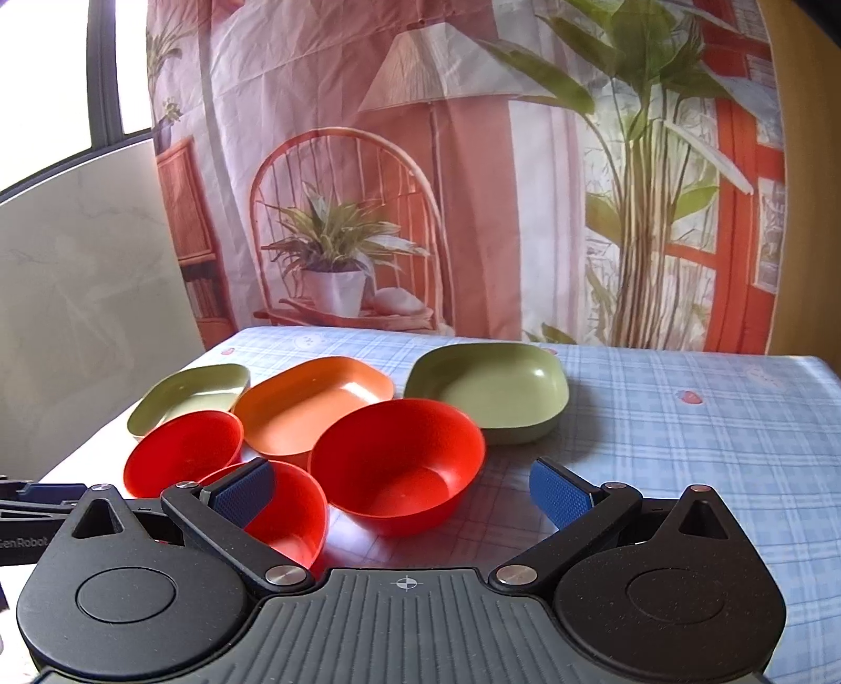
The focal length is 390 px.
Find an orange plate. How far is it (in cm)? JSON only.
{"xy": [284, 414], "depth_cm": 40.0}
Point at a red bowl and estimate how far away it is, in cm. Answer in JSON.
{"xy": [398, 464], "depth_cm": 30.3}
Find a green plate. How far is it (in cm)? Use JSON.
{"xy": [200, 388], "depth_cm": 45.4}
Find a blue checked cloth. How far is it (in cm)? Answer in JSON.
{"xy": [655, 421], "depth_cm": 30.3}
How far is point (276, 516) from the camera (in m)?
0.254
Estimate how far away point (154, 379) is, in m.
1.065
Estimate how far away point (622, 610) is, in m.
0.043
